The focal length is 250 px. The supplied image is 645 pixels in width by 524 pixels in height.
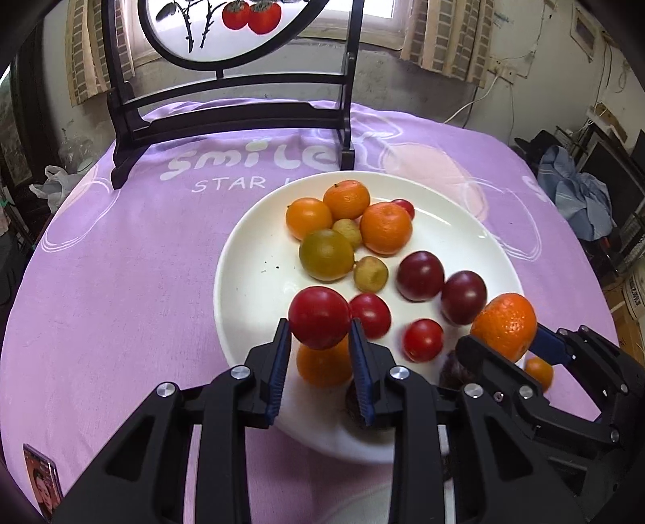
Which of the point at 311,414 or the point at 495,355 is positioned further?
the point at 311,414

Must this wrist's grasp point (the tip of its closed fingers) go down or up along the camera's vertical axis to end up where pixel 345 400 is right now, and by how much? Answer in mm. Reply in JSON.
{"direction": "down", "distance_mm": 46}

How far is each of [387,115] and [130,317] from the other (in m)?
0.496

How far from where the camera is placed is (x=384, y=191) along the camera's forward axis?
245mm

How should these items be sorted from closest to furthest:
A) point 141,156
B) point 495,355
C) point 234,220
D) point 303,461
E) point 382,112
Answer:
point 495,355 → point 303,461 → point 234,220 → point 141,156 → point 382,112

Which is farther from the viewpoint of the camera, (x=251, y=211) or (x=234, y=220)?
(x=234, y=220)

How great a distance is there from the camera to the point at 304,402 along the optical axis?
135 millimetres

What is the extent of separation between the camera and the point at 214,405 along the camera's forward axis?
61 millimetres

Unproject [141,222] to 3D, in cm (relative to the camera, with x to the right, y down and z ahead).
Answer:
(-19.6, -4.7, 22.0)

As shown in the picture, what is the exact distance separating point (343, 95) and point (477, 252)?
0.251 meters

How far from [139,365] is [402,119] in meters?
0.522

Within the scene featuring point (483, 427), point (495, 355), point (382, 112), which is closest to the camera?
point (483, 427)

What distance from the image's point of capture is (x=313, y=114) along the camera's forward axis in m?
0.297

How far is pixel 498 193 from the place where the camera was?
0.963 ft

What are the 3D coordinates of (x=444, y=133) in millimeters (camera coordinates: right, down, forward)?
(238, -251, 378)

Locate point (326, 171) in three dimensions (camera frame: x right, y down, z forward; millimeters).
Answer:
(10, -114, 285)

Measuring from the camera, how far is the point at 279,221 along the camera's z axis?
214 mm

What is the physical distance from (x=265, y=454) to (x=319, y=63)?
39.99 inches

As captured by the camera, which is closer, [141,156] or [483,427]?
[483,427]

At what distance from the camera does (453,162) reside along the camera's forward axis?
0.316 metres

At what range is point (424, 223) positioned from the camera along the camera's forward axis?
23.9 centimetres

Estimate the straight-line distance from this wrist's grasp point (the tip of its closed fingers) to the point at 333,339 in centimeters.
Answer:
2.2

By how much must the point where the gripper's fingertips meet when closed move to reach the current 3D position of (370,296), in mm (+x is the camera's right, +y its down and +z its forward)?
(34, -14, 27)

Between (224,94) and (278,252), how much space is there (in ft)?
2.975

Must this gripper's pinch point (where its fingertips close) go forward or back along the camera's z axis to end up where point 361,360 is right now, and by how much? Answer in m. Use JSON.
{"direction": "back", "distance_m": 0.041}

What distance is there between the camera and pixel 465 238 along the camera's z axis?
22.3 cm

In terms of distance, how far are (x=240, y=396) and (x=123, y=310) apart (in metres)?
0.173
